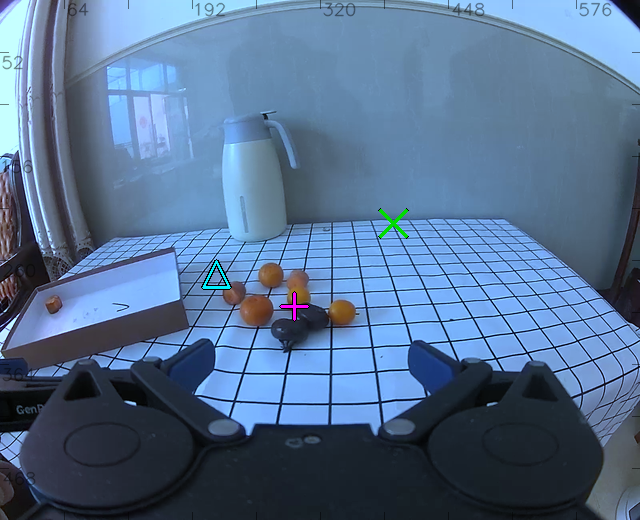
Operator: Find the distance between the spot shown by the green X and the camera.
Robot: The depth is 67.1 centimetres.
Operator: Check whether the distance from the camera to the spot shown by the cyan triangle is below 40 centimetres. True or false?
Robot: False
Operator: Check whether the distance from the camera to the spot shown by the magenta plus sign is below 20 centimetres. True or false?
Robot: False
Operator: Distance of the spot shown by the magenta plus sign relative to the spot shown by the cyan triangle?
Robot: I get 19.6 centimetres.
